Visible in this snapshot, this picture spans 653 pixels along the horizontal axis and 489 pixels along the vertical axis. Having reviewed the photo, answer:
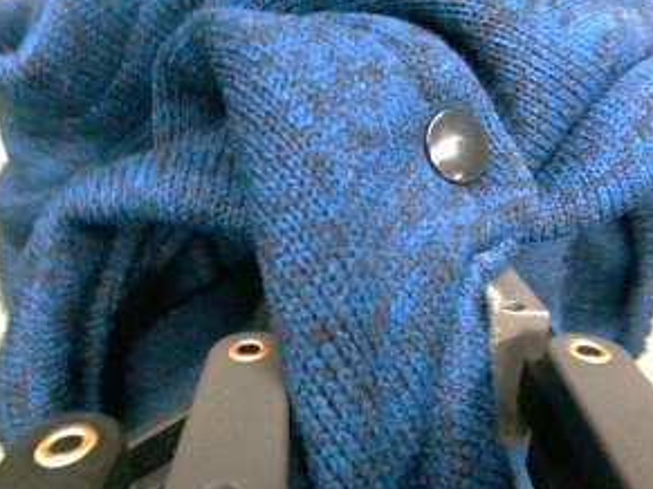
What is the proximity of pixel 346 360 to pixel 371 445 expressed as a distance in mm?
12

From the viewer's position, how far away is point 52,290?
0.088m

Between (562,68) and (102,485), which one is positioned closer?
(102,485)

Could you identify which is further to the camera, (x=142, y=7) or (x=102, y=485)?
(x=142, y=7)

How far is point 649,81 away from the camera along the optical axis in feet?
0.266

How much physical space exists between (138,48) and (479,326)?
0.318 ft

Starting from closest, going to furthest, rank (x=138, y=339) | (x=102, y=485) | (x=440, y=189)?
1. (x=102, y=485)
2. (x=440, y=189)
3. (x=138, y=339)

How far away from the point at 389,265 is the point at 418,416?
0.021 meters

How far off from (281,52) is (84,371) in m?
0.069

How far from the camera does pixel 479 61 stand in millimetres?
85

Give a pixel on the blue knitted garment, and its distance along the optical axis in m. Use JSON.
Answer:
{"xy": [364, 198], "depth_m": 0.069}

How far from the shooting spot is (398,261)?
7.0 cm

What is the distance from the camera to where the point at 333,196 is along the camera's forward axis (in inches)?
2.68

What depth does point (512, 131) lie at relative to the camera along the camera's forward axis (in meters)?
0.082

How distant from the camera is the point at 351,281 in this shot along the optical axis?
0.220ft

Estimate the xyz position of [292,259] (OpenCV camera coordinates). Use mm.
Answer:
(-5, 2, 67)

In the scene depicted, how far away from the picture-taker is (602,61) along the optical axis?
81 mm

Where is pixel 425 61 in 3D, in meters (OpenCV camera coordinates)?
(0.015, -0.028, 0.075)
